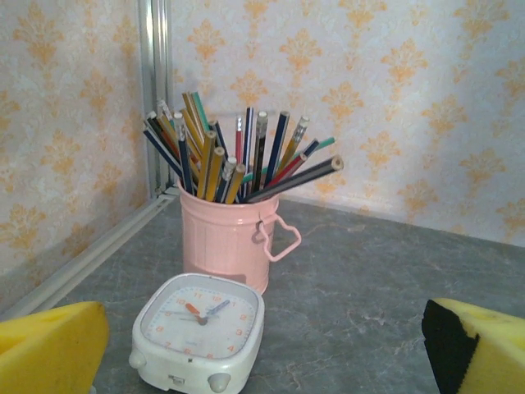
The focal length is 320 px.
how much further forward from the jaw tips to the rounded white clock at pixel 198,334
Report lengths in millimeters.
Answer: 100 millimeters
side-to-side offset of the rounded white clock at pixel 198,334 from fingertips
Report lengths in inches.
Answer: left: 1.9 inches
